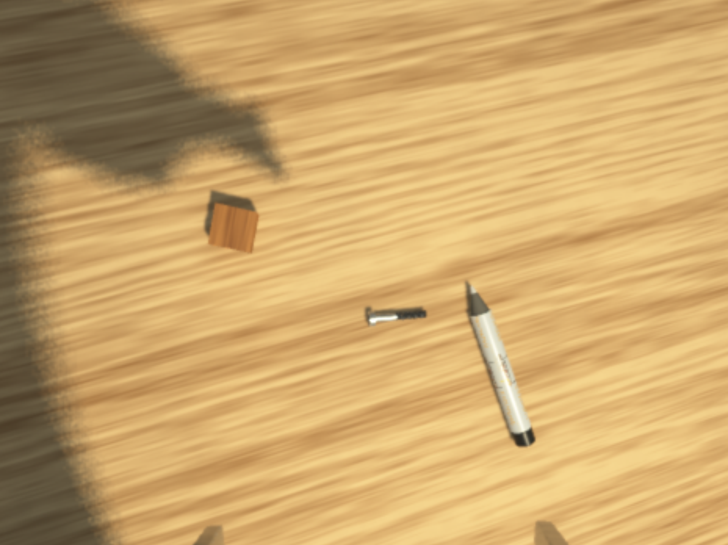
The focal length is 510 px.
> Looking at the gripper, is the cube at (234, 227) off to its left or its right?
left
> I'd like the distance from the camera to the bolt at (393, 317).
14.7in
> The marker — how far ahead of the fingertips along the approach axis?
10.4in
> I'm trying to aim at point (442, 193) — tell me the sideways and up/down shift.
right: 2.0in / up: 2.6in
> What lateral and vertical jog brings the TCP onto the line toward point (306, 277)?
left: 2.0in / up: 0.3in
